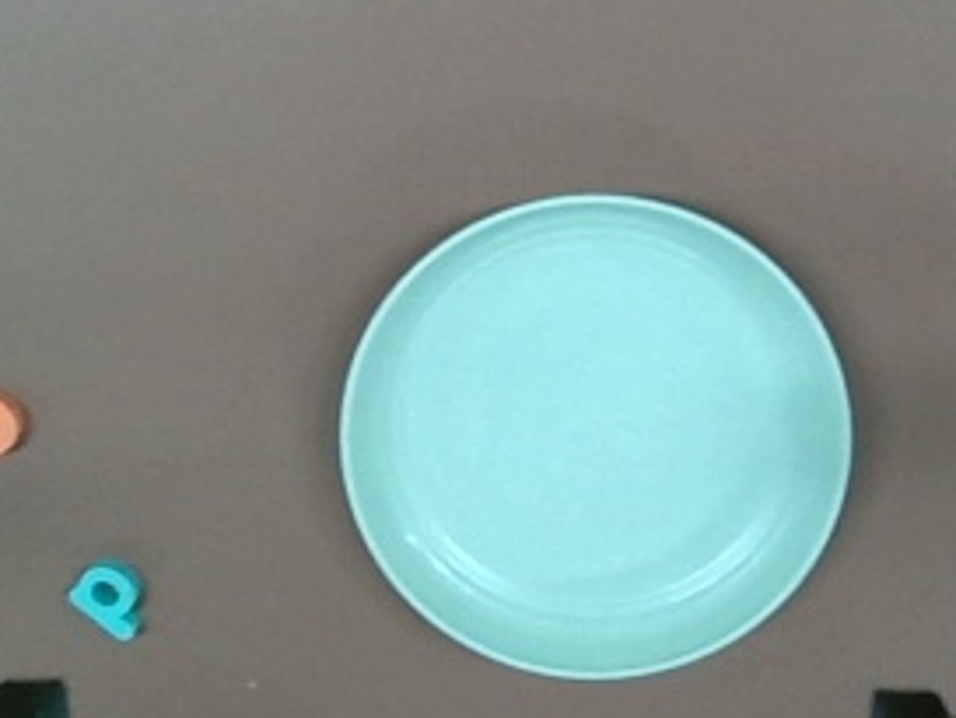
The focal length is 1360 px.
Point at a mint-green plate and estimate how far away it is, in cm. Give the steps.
Position in the image: (600, 411)
Edge pixels: (341, 437), (849, 437)
Apparent size = 849 - 341 = 508 px
True size ≈ 19.9 cm
Depth = focal length × true size / apparent size = 1360 × 19.9 / 508 = 53.3 cm
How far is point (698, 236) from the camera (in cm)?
52.2
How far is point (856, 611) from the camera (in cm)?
56.7
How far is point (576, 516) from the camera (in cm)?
55.6
